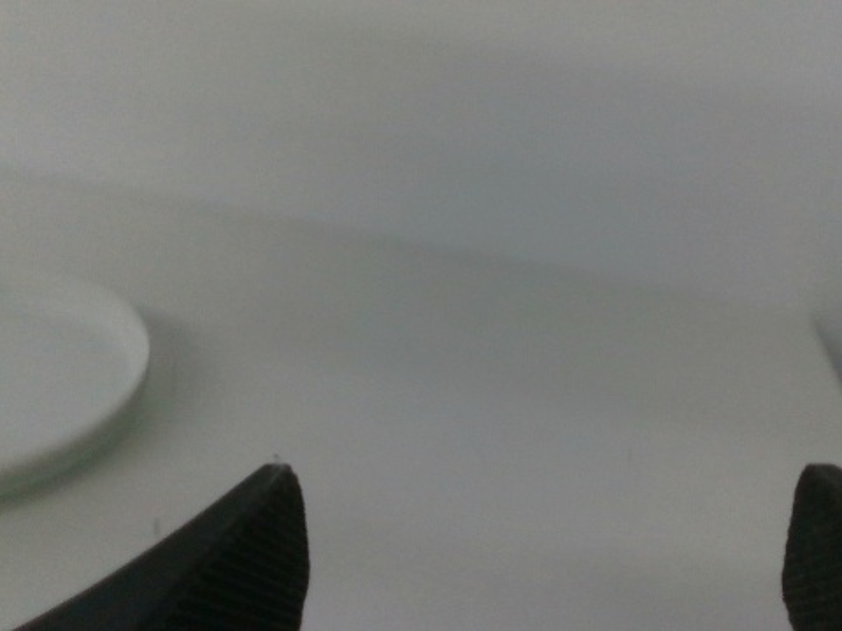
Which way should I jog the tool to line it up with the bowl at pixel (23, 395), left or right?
left
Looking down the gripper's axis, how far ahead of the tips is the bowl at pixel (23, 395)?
around 26.0 centimeters
